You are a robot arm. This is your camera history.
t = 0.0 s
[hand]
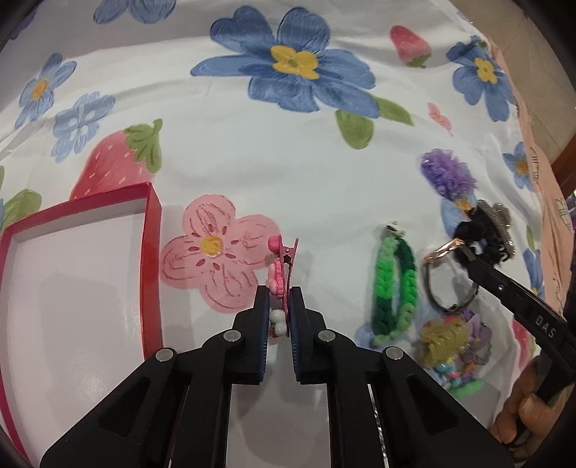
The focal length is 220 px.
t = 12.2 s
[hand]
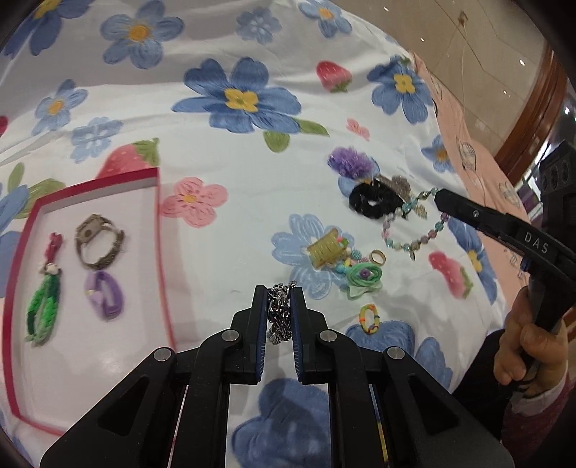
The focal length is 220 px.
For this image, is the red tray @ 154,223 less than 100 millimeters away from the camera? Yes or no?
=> no
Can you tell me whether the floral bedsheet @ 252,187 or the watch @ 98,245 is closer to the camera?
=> the watch
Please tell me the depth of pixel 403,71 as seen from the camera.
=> 487 millimeters
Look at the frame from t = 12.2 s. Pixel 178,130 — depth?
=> 314 millimeters
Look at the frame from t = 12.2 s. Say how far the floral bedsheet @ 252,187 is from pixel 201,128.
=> 161 millimeters
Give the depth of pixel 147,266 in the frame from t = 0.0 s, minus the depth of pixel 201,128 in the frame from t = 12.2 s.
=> -221 millimeters
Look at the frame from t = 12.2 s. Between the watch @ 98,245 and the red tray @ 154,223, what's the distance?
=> 75 millimeters
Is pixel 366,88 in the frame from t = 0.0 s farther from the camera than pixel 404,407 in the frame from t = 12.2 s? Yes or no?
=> yes
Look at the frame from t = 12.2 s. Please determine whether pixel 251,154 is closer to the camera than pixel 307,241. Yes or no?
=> no
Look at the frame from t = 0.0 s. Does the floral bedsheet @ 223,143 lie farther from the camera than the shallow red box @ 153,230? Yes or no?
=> yes
